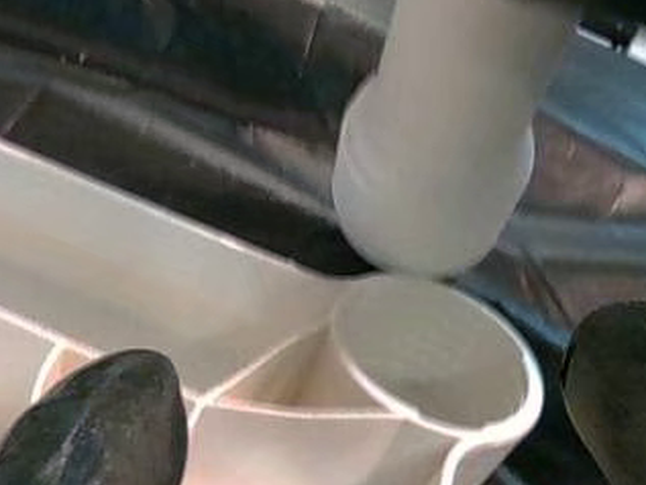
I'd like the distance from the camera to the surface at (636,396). 8.8 cm.
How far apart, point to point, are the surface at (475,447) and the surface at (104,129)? 18.4 cm.
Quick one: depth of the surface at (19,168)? 21.4 cm.
